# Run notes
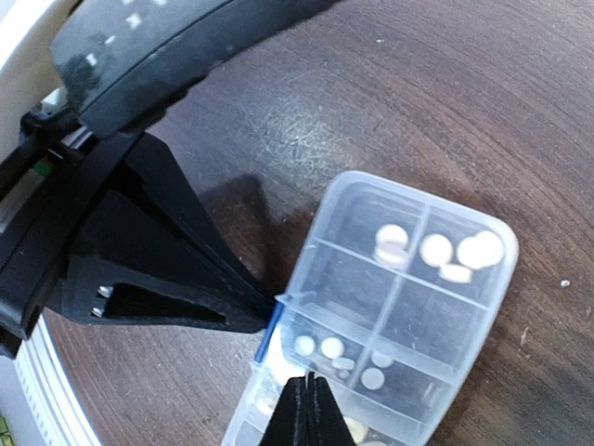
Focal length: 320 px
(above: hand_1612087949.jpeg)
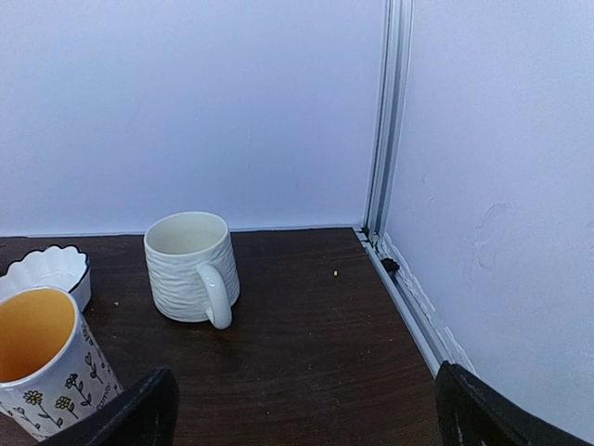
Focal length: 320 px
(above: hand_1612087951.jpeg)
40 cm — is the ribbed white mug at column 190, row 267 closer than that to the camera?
Yes.
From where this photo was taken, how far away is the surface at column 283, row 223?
About 52.6 cm.
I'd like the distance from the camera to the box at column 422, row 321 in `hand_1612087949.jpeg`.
About 10.1 cm.
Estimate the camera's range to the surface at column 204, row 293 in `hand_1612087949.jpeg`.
About 9.1 cm.
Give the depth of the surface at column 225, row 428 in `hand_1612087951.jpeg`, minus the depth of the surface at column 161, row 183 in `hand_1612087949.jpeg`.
11.9 cm.
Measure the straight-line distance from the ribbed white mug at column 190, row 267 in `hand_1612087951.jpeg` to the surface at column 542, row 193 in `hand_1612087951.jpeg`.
About 31.6 cm.
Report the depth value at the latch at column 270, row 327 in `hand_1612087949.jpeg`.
About 11.1 cm.
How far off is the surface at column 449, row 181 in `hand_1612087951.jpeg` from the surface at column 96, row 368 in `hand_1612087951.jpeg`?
About 38.4 cm.
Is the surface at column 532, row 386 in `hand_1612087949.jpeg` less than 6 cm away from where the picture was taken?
No.
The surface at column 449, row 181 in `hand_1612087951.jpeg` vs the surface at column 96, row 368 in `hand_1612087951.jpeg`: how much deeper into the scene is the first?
About 18.8 cm.
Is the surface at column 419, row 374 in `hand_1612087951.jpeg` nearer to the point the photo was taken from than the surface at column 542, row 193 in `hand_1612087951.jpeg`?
No.
